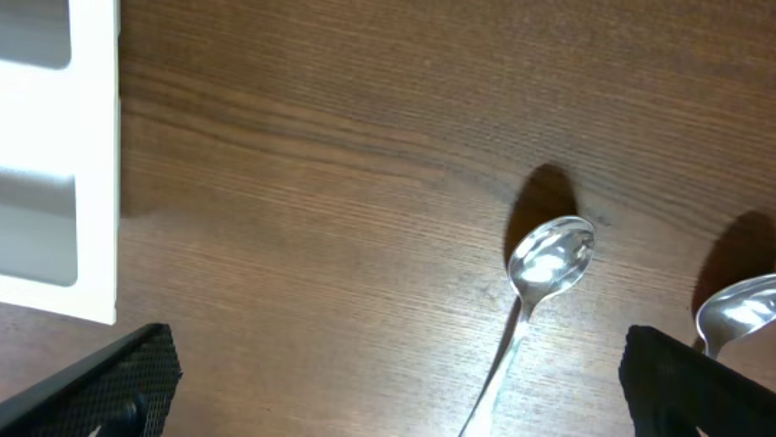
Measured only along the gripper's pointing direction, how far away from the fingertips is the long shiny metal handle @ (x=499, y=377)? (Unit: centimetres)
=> 13.8
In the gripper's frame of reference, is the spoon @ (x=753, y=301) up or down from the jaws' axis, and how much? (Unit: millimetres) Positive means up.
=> -87
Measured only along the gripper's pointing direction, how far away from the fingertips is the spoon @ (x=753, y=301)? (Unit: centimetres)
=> 12.1
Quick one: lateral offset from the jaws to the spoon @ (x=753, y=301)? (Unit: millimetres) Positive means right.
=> +186
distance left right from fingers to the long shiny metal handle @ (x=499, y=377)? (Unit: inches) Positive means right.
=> +2.5
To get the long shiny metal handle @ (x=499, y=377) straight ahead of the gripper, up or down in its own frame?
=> down
